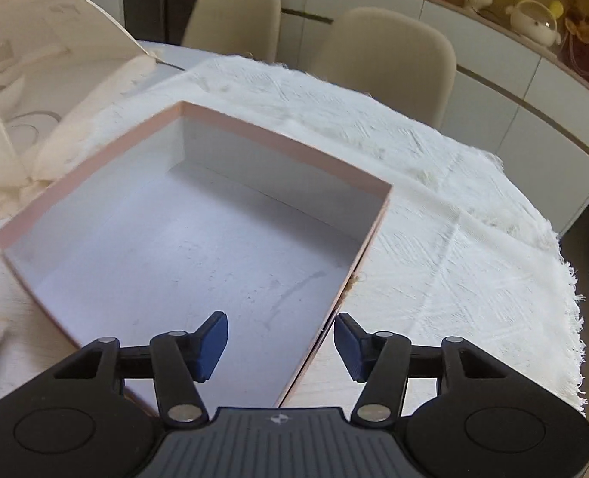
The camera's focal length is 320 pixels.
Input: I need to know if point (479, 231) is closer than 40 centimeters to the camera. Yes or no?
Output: yes
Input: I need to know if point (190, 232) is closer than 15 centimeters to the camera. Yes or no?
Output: no
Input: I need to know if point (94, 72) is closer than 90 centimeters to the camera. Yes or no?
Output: yes
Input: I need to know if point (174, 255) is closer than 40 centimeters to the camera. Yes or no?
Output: yes
